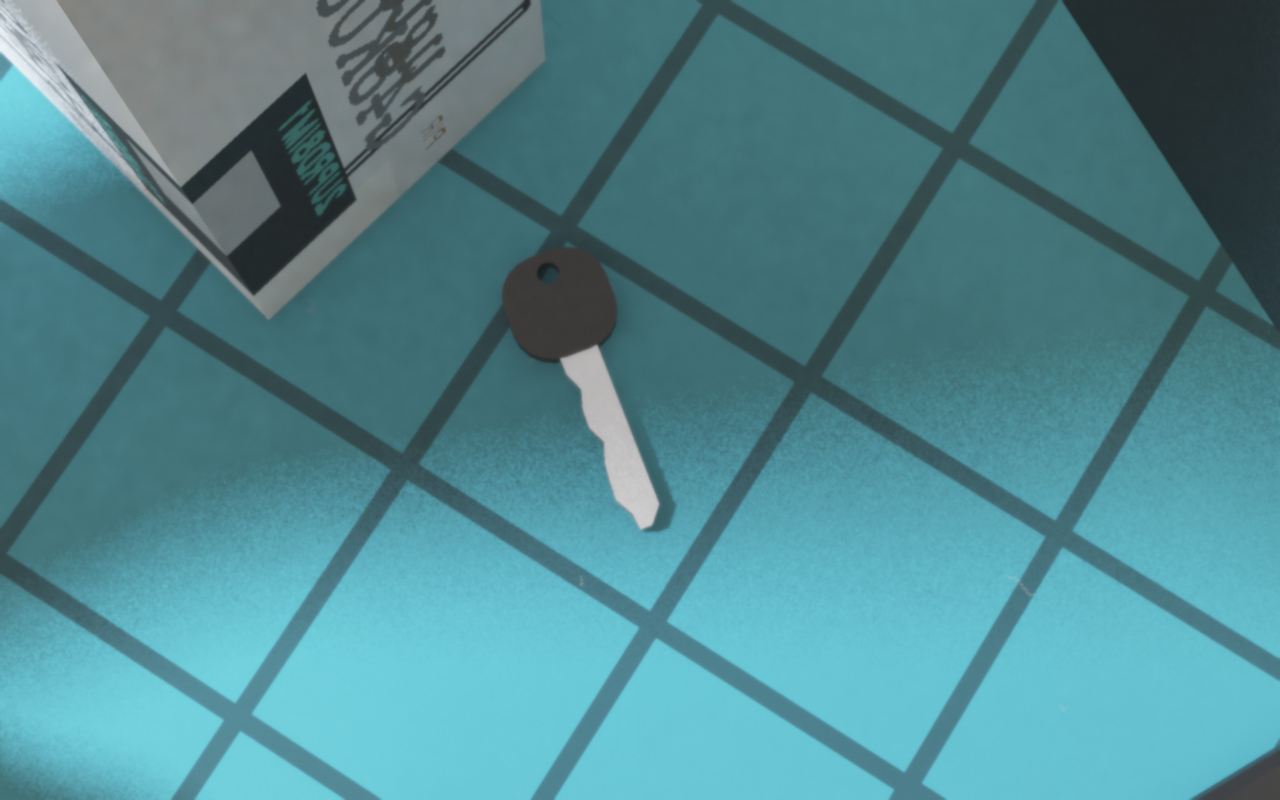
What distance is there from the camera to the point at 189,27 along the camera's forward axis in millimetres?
264

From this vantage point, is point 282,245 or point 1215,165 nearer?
point 1215,165

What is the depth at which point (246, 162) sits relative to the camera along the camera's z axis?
31.2 centimetres

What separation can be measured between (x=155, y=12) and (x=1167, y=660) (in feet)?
0.691

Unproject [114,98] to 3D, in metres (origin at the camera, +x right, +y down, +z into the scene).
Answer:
(-0.068, -0.039, 0.273)

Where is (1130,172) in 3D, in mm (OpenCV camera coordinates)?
(90, -42, 386)

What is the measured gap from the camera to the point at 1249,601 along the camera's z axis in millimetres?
370

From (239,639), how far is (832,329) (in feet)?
0.389

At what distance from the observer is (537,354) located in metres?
0.374

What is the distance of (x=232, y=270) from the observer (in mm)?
352

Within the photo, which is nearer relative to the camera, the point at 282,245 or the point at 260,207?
the point at 260,207

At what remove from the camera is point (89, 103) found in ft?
1.030

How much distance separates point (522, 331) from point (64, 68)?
0.337 feet

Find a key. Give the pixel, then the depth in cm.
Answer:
(575, 341), 37.4 cm

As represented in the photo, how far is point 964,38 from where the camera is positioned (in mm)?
391

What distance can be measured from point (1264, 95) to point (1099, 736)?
14.6cm

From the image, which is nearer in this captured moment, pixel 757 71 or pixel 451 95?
pixel 451 95

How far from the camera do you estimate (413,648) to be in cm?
36.7
